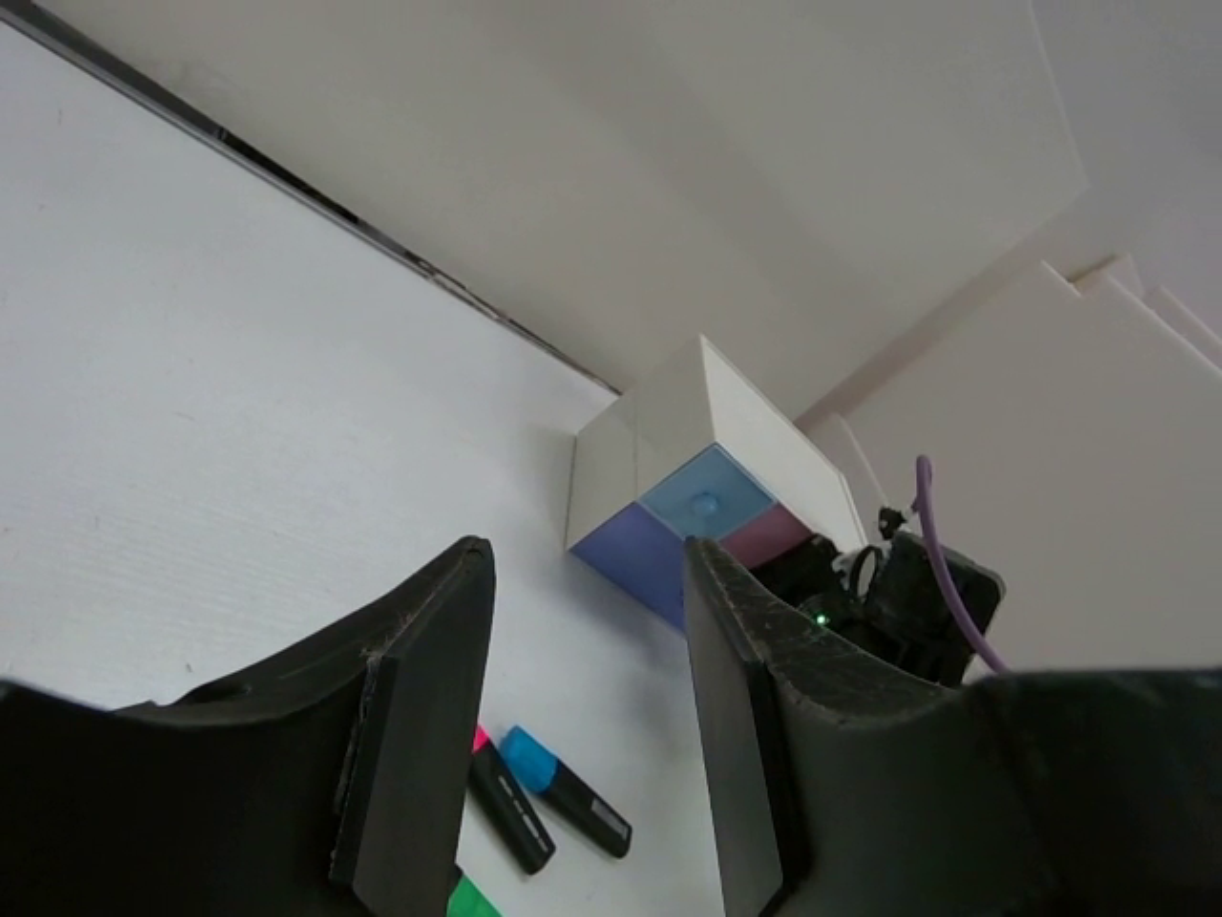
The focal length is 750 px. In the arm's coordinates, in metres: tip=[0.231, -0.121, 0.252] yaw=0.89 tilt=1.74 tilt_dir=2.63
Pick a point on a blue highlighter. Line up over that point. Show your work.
Blue highlighter: pixel (541, 772)
Spot straight below the gripper: below the image
Gap right in the image ≈ 0.183 m
Gap up in the image ≈ 0.129 m
Image right, in the arm's axes = (cos(yaw), sin(yaw)) = (cos(0.89), sin(0.89)) = (0.629, 0.777)
Image up, in the arm's axes = (-sin(yaw), cos(yaw)) = (-0.777, 0.629)
Move = gap right × image right + gap up × image up = 0.183 × (0.629, 0.777) + 0.129 × (-0.777, 0.629) = (0.015, 0.223) m
Goal = tip + move = (0.231, -0.121) + (0.015, 0.223) = (0.246, 0.102) m
Length of the move = √(0.015² + 0.223²) = 0.224 m
Lined up to begin with (within 0.02 m)? 0.224 ≥ 0.02, so no
